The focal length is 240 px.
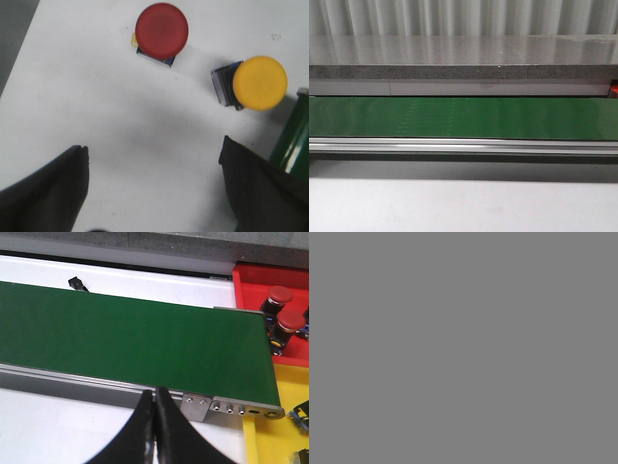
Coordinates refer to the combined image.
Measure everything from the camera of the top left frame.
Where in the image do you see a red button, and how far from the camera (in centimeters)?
(161,30), 17.1 centimeters

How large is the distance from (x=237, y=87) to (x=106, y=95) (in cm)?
13.3

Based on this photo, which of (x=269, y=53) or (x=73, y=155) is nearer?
(x=73, y=155)

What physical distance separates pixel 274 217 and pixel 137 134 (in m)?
0.182

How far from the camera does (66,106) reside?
24.7 cm

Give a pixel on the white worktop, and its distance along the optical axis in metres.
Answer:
[121,121], 0.249 metres

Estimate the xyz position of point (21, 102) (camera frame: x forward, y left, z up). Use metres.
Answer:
(0.246, 0.138, 0.003)

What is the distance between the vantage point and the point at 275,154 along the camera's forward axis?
7.45 inches

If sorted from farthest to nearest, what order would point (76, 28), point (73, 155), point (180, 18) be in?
point (76, 28)
point (180, 18)
point (73, 155)

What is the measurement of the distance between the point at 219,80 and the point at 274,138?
0.297 feet

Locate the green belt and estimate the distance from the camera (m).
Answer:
(294,140), 0.182 m

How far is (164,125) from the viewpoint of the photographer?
0.249 meters

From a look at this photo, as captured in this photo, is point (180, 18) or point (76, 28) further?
point (76, 28)

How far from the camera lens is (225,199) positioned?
10.00 inches

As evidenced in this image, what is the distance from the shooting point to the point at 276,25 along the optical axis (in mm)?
246

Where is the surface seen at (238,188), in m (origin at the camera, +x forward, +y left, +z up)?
(0.104, -0.037, -0.036)

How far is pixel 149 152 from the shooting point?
251mm

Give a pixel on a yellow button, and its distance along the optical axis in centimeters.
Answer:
(259, 82), 17.2 centimeters

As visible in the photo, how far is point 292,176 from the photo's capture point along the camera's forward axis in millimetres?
82

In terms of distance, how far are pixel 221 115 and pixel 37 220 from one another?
208mm

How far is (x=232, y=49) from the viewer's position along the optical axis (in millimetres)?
246
